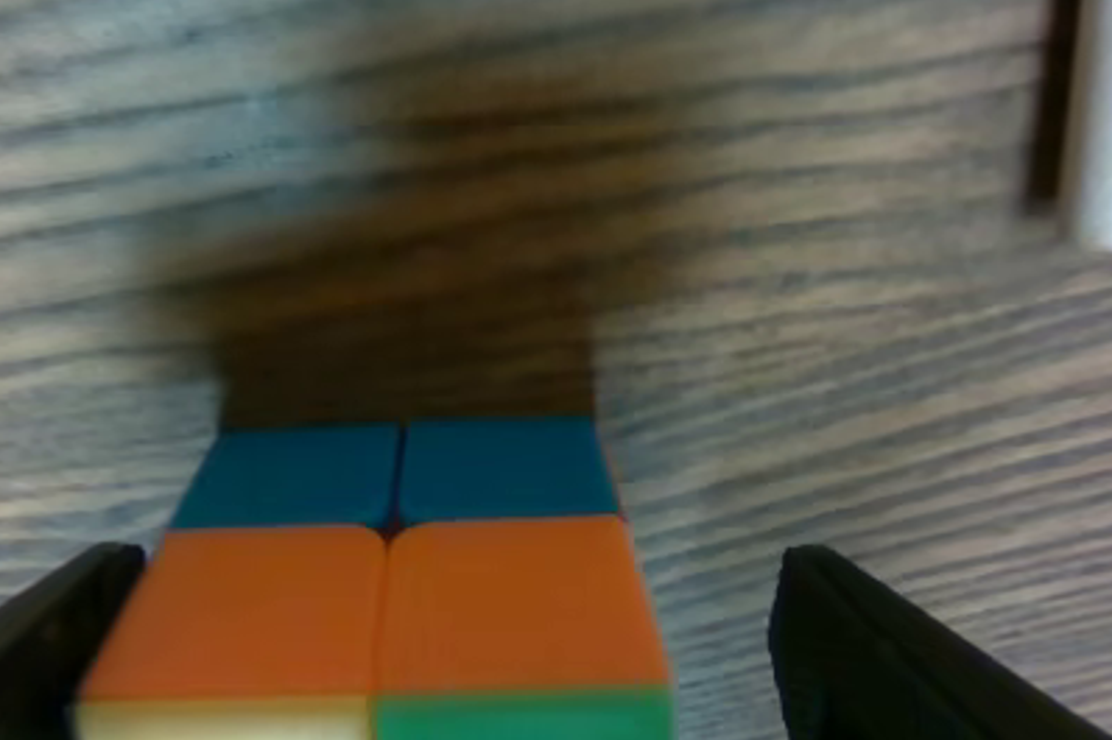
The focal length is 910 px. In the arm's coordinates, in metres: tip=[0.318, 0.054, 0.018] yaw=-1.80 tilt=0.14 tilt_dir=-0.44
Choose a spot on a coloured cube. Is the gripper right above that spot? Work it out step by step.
Coloured cube: at (515, 467)
Where the gripper would land: (441, 464)
Error right in the picture ≈ 0.008 m
Error up in the picture ≈ 0.009 m
Picture right, in the arm's axes = (cos(yaw), sin(yaw)) = (cos(-1.80), sin(-1.80)) = (-0.227, -0.974)
Picture up, in the arm's axes = (-sin(yaw), cos(yaw)) = (0.974, -0.227)
Move = error right × picture right + error up × picture up = 0.008 × (-0.227, -0.974) + 0.009 × (0.974, -0.227) = (0.007, -0.010) m
Goal = tip + move = (0.318, 0.054) + (0.007, -0.010) = (0.325, 0.044) m
Distance to move = √(0.007² + (-0.010)²) = 0.012 m
Lined up (within 0.02 m)? 0.012 < 0.02, so yes
